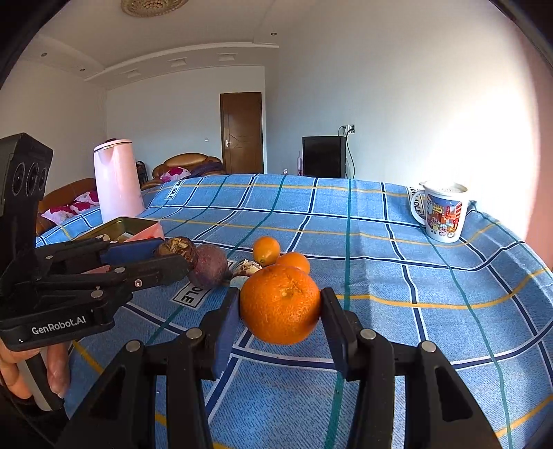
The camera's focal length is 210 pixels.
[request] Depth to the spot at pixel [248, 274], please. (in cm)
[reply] The spot at pixel [248, 274] sits about 19.5 centimeters away.
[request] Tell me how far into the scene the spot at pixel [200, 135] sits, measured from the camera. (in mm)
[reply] Roughly 3756 millimeters.
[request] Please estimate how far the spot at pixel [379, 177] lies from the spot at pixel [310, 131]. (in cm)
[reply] Just about 127.2 centimeters.
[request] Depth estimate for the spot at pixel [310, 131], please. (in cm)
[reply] Roughly 228.8 centimeters from the viewpoint.
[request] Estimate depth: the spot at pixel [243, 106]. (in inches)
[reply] I'd say 151.2 inches.
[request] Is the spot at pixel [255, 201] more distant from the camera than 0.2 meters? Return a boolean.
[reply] True
